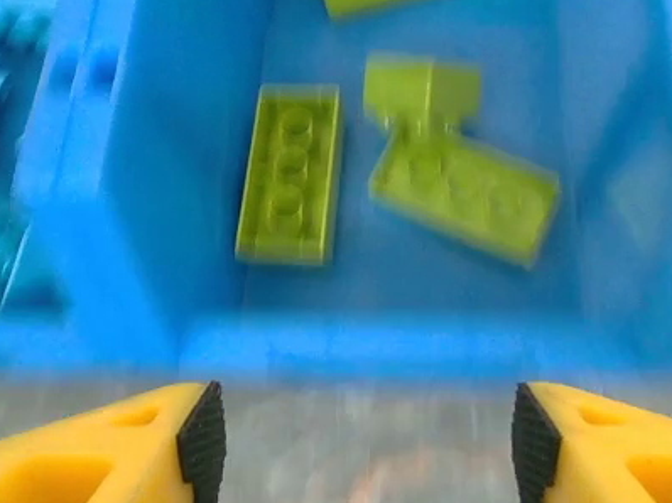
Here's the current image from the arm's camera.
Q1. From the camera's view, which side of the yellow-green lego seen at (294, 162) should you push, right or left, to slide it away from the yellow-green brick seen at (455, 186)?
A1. right

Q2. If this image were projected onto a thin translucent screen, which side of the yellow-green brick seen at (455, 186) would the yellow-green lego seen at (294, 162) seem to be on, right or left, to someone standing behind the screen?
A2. right

